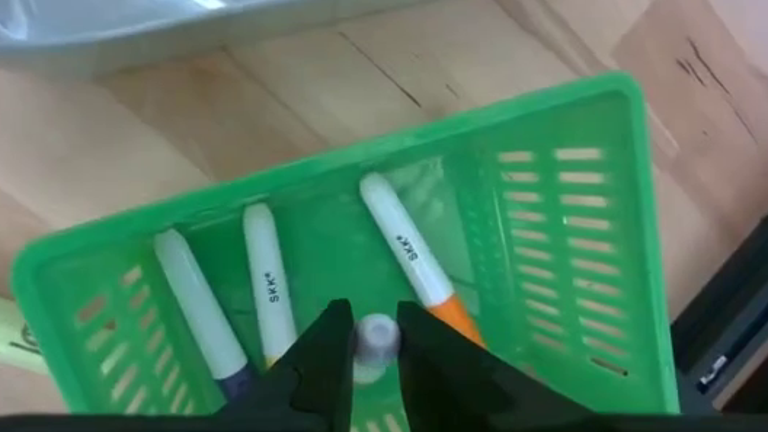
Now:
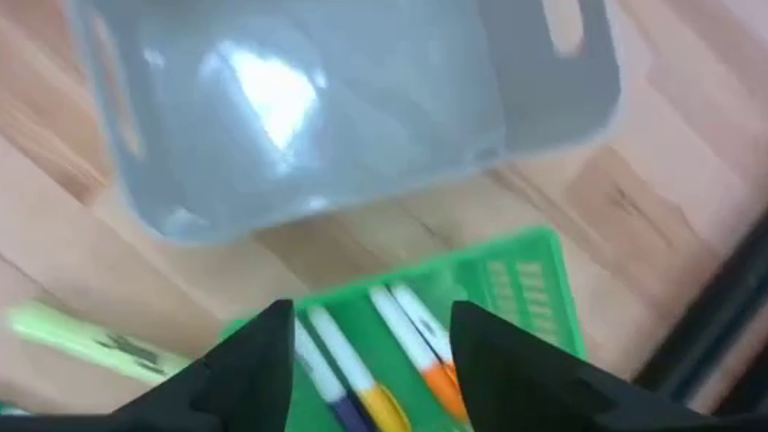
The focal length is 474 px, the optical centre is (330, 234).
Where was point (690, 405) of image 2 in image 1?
[753, 356]
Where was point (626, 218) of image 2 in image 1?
[698, 93]
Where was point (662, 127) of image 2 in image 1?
out of view
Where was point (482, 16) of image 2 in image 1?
out of view
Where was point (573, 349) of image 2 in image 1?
[644, 286]
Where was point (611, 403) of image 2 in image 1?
on the gripper
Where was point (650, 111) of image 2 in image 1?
out of view
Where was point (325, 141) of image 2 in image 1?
out of view
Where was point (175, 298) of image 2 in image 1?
out of view
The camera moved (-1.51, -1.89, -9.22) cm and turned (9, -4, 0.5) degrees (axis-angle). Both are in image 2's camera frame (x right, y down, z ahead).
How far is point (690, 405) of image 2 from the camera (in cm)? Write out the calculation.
In image 1: (753, 356)
Lens distortion: small
Corrected for the turn = (753, 356) rotated by (-9, 4, -0.5) degrees = (846, 447)
Disparity in x = 846 - 690 = 156 px
Pixels from centre = 846 - 330 = 516 px
Depth = (focal length * move right - pixels from centre * move ahead) / disparity = (474 * (-1.51) - 516 * (-9.22)) / 156 = (-715.74 - (-4757.52)) / 156 = 4041.78 / 156 = 25.9 cm
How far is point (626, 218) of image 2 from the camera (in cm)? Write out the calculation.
In image 1: (698, 93)
Lens distortion: small
Corrected for the turn = (698, 93) rotated by (-9, 4, -0.5) degrees = (739, 162)
Disparity in x = 739 - 626 = 113 px
Pixels from centre = 739 - 330 = 409 px
Depth = (focal length * move right - pixels from centre * move ahead) / disparity = (474 * (-1.51) - 409 * (-9.22)) / 113 = (-715.74 - (-3770.98)) / 113 = 3055.24 / 113 = 27.0 cm
